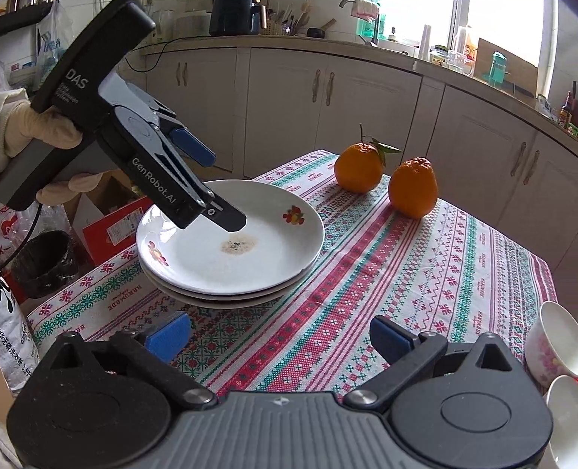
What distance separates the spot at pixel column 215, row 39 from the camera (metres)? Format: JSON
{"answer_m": 1.103}
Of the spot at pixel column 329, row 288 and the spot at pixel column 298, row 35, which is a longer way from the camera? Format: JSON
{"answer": "spot at pixel column 298, row 35"}
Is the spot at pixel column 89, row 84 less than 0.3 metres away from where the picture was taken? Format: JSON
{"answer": true}
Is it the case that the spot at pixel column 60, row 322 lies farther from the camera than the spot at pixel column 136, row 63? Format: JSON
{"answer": false}
